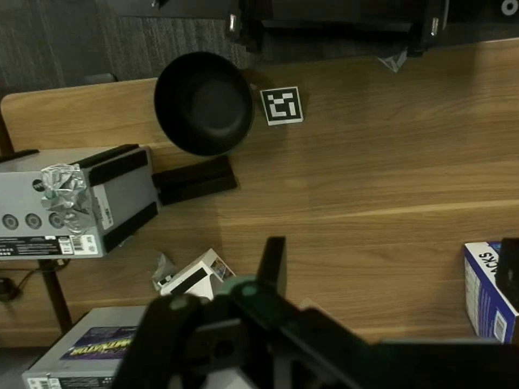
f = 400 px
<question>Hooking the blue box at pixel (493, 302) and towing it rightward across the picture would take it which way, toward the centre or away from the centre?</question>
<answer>Away from the centre.</answer>
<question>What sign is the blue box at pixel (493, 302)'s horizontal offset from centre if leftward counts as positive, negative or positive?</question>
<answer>Negative.</answer>
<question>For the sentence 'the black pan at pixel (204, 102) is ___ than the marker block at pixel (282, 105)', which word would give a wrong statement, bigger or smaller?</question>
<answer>Smaller.</answer>
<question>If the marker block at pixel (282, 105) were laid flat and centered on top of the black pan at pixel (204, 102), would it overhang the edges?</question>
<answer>No.</answer>
